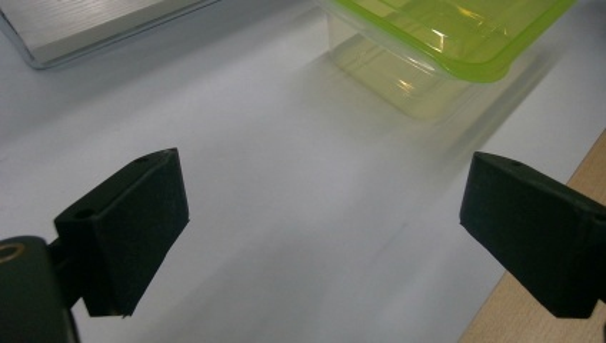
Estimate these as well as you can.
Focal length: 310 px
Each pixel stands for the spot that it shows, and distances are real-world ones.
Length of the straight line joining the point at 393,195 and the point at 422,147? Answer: 3.8 cm
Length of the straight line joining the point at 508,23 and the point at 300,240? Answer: 23.6 cm
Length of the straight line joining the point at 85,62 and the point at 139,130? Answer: 7.1 cm
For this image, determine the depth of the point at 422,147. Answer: 17.6 cm
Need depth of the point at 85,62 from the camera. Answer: 19.3 cm
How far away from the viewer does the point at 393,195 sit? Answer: 15.8 cm
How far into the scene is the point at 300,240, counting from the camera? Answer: 14.2 cm
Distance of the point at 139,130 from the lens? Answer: 16.8 cm
